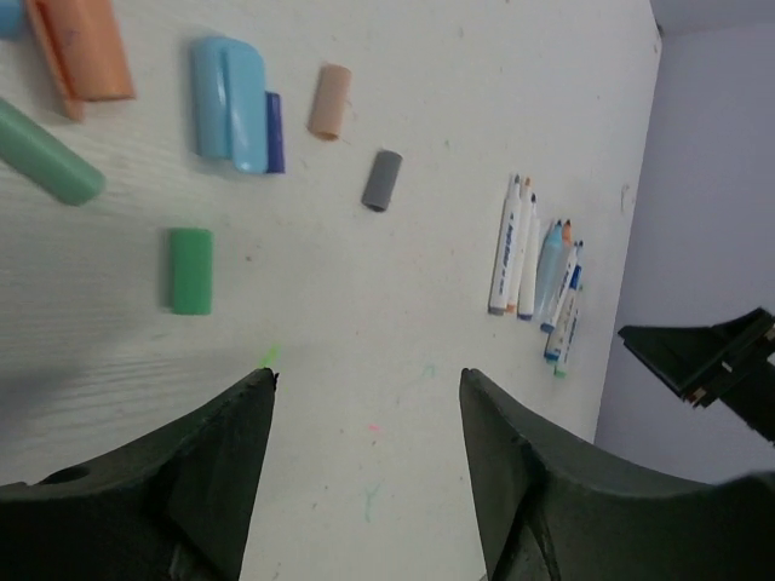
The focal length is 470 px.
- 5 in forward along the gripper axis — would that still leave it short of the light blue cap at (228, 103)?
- No
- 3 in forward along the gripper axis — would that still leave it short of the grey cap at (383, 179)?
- Yes
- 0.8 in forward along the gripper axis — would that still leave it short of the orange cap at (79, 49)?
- Yes
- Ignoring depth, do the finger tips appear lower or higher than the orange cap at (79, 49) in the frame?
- Lower
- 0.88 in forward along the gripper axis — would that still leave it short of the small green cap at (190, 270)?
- Yes
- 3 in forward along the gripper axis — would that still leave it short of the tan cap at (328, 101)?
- Yes
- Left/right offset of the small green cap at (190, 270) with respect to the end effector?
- Left by 2.5 in
